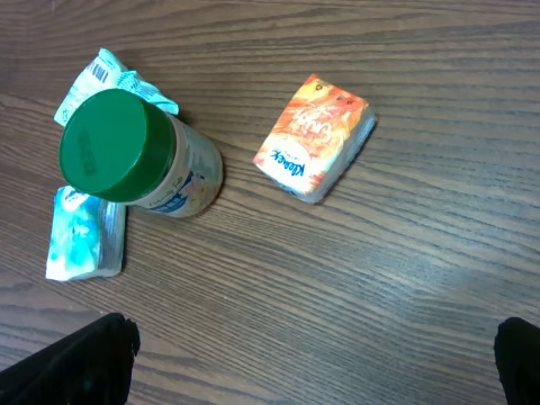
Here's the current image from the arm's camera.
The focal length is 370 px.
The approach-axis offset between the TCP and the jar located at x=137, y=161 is 12.2 cm.
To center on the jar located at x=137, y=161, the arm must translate left.
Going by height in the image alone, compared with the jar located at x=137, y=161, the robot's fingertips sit lower.
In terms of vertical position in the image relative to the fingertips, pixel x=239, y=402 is further down.
